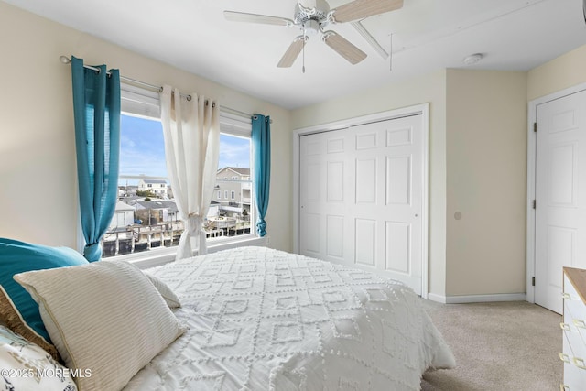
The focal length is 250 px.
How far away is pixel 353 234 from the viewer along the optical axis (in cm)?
353

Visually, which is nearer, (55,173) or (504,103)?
(55,173)

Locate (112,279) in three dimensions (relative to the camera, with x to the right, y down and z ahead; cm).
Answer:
(-64, 30, 88)

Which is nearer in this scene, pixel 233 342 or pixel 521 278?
pixel 233 342

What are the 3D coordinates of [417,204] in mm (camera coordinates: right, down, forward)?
(1496, 110, 2969)

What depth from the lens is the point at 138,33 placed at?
2100 millimetres

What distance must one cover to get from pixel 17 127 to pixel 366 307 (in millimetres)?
2629

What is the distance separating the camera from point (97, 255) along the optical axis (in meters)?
2.05

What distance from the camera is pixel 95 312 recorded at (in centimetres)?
77

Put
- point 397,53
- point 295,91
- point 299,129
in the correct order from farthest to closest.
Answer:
point 299,129 → point 295,91 → point 397,53

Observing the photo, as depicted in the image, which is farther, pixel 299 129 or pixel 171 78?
pixel 299 129

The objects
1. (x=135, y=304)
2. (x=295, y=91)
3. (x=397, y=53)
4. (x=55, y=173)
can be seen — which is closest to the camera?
(x=135, y=304)

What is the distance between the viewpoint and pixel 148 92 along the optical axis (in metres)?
2.47

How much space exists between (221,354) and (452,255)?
277 cm

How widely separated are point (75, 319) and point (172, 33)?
2248mm

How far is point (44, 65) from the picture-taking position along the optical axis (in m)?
1.90

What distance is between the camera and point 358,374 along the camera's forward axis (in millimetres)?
959

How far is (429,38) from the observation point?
7.14ft

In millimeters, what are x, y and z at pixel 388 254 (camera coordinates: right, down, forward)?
(1238, 758, 3211)

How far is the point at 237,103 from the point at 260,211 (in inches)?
59.6

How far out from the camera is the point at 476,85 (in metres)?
2.75

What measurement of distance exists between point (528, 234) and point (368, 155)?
1.97m

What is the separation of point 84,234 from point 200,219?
3.37ft
